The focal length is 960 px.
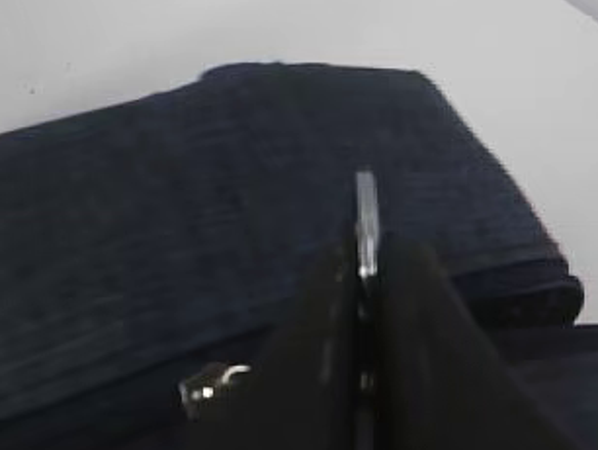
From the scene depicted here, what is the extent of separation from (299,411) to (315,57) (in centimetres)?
38.1

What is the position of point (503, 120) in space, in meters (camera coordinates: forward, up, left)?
(0.432, 0.047, -0.094)

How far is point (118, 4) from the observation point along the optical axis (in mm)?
470

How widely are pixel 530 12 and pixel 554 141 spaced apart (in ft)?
0.283

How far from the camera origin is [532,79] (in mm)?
447

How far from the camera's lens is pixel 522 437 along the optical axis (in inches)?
3.08

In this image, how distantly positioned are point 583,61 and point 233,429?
1.347 feet

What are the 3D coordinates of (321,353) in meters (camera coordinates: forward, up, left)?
(0.092, -0.012, -0.002)

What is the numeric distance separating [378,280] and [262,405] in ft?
0.086

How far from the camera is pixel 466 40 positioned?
0.462 m

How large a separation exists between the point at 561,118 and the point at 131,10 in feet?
0.701

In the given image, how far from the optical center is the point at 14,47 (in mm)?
452

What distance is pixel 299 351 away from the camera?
3.65 inches

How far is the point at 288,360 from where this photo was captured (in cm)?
9.1

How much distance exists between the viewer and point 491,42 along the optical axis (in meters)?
0.461

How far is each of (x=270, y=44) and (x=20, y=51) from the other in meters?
0.115

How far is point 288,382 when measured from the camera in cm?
8.8

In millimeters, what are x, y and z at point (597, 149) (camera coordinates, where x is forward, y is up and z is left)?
(423, 33, -134)
